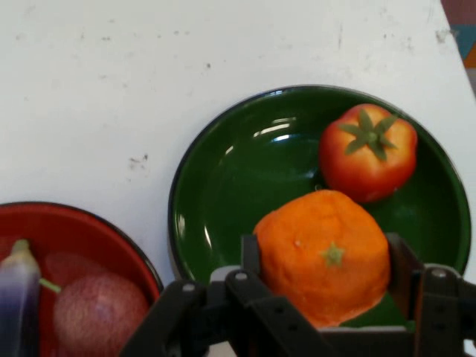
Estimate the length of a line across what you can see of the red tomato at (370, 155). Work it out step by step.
Physical size ≈ 7.0 cm
Edge pixels: (324, 131), (410, 176)
Apparent size = √((410 − 324)² + (176 − 131)²) = 97 px
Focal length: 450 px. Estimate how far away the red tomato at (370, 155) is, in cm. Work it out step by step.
Distance from the camera = focal length × physical size ÷ apparent size = 450 × 7.0 ÷ 97 = 32.5 cm
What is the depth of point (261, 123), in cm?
39.4
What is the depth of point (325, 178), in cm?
35.4
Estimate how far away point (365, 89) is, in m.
0.419
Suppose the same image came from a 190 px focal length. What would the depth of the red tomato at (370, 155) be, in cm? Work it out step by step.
Distance from the camera = focal length × physical size ÷ apparent size = 190 × 7.0 ÷ 97 = 13.7 cm
